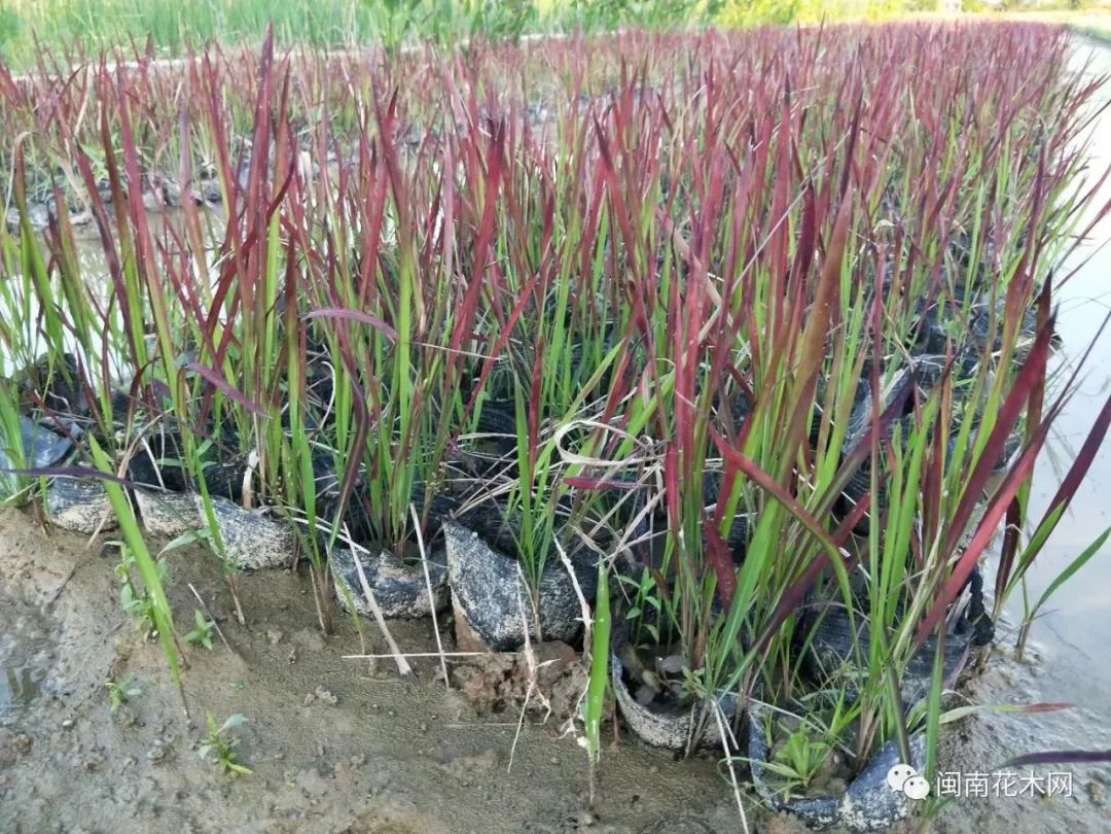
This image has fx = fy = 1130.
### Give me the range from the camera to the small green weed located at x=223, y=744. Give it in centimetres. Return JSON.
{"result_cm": 82.1}

